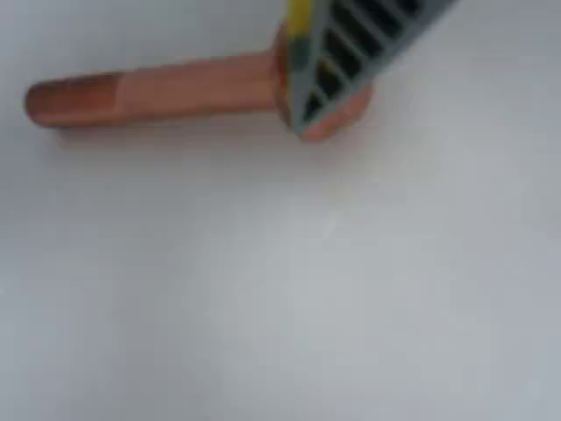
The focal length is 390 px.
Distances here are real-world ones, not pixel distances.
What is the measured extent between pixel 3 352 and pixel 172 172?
0.080m

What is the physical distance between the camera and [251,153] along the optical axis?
0.149m

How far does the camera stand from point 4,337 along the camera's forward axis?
0.128 metres

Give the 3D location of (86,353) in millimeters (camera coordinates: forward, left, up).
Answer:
(139, 68, -50)

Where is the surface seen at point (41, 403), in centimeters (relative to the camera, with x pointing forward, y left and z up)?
(13.5, 8.2, -6.6)

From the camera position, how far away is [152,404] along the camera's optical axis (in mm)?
151

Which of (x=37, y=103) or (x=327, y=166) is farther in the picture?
(x=327, y=166)

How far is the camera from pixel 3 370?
0.129 metres

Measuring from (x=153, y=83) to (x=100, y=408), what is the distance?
0.116 meters

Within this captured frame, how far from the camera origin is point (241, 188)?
151mm

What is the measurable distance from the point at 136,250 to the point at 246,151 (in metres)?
0.053

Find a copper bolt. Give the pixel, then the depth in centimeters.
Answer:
(150, 92), 10.4 centimeters

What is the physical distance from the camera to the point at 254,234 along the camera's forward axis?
0.512 ft

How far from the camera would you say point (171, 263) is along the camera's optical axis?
145 mm

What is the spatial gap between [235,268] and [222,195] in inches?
1.17

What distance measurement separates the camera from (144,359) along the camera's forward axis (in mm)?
147
